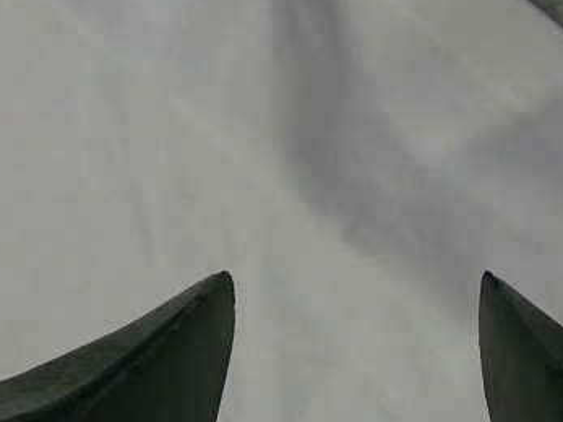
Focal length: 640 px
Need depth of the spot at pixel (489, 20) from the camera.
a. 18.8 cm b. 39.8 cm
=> a.
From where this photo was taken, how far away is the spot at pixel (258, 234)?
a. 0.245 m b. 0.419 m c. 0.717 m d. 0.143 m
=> a.
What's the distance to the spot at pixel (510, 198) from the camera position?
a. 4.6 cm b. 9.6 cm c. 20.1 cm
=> c.
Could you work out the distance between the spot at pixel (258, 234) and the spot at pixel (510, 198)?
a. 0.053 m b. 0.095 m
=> b.
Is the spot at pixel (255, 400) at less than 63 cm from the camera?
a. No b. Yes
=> b.
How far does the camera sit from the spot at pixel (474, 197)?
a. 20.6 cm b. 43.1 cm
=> a.
